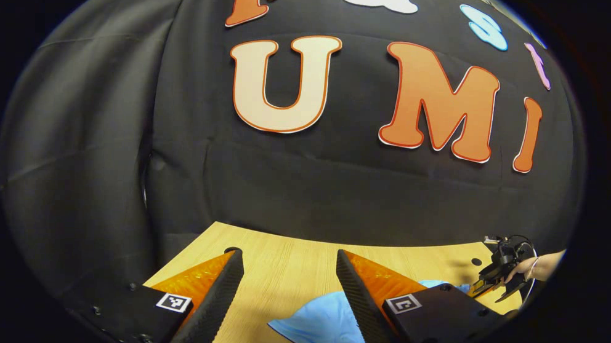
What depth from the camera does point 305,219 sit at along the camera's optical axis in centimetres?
58.5

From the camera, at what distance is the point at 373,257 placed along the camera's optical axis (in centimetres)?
51.2

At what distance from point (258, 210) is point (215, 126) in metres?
0.349

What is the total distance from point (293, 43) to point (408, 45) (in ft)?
0.997

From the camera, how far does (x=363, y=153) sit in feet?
1.542

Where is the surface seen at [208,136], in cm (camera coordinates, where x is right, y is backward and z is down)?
(-32.5, -59.5, -13.6)

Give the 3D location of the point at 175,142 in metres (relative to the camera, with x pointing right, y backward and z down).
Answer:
(-0.420, -0.534, -0.108)

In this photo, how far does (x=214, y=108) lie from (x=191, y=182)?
30.1cm

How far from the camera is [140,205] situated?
17.05 inches

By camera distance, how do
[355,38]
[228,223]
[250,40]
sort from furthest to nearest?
1. [228,223]
2. [250,40]
3. [355,38]

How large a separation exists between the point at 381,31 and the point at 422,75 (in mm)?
168

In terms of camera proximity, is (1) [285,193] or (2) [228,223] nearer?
(1) [285,193]

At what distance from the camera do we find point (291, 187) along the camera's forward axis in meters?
0.563

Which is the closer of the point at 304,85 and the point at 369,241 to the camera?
the point at 304,85

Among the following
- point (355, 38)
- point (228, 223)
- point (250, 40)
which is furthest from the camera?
point (228, 223)

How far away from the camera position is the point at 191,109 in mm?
546

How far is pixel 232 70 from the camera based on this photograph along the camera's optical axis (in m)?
0.522

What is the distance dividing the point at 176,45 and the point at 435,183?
943 millimetres

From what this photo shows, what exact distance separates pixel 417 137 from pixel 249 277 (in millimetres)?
563

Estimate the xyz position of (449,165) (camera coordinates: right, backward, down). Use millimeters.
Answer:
(370, -404, -17)

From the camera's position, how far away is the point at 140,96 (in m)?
0.389

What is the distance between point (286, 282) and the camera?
414 millimetres
